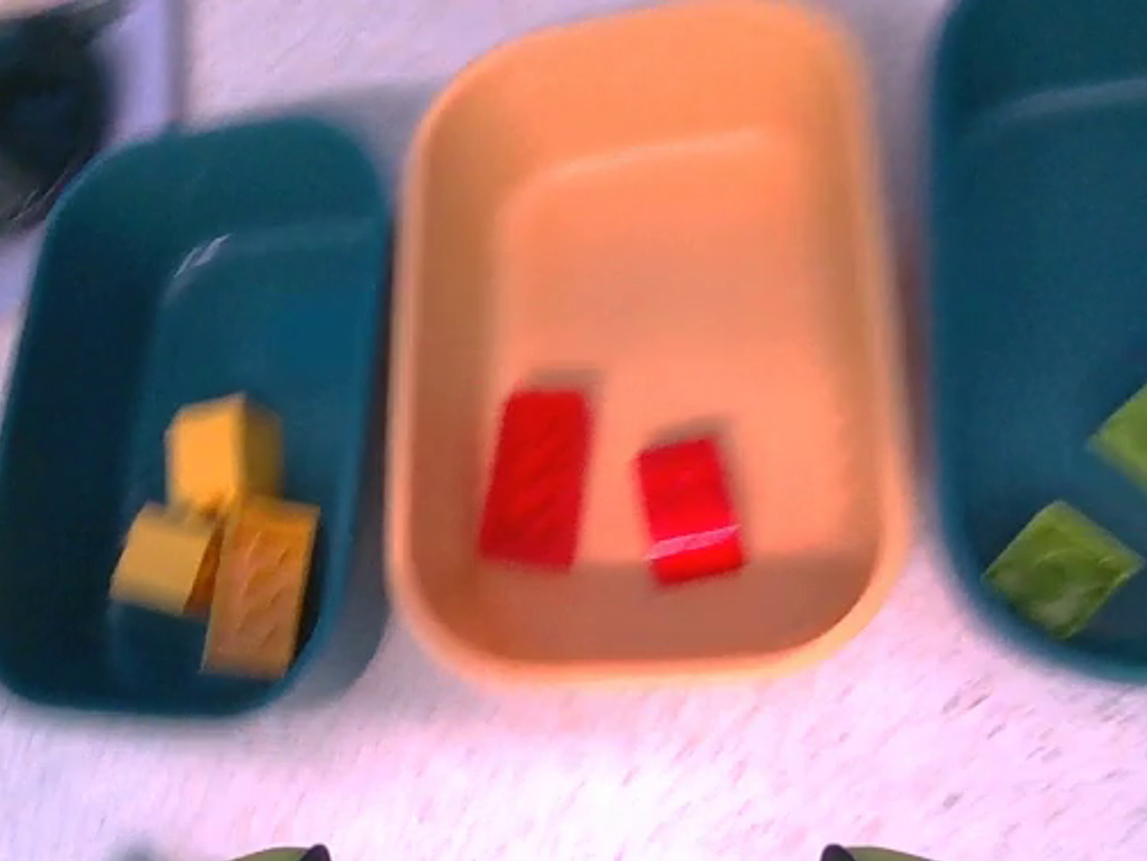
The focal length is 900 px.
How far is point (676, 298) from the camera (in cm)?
36.2
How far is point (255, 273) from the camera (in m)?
0.423
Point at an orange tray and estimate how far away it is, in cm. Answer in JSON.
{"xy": [628, 95], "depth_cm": 35.4}
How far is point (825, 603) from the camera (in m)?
0.317
